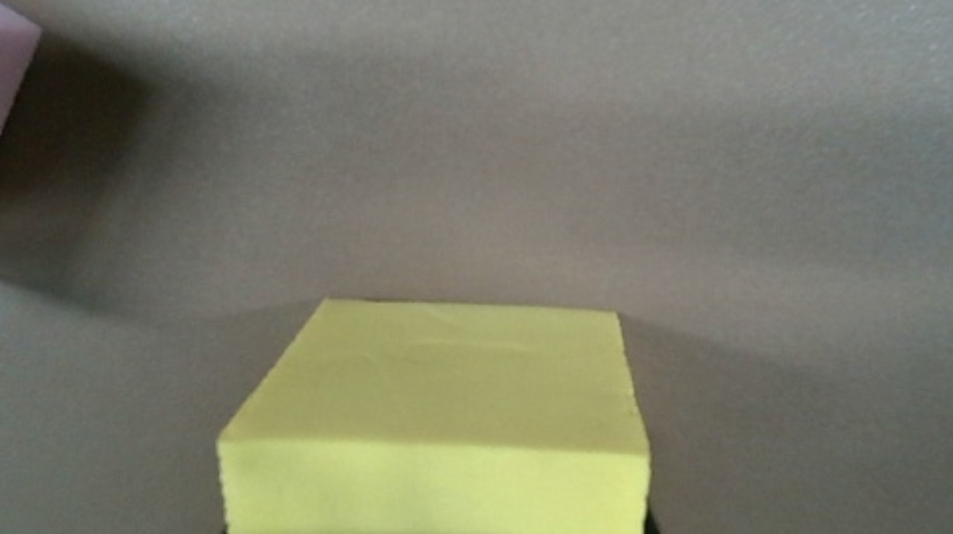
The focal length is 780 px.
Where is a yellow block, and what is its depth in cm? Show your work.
Pixel: (435, 469)
Endpoints: (226, 509), (644, 509)
Size in the image = 644 − 226 = 418 px
True size ≈ 6.4 cm
Distance = focal length × true size ÷ size in the image = 780 × 6.4 ÷ 418 = 11.9 cm
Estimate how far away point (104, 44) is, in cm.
15.6
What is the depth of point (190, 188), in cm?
16.3
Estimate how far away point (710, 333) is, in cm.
16.6
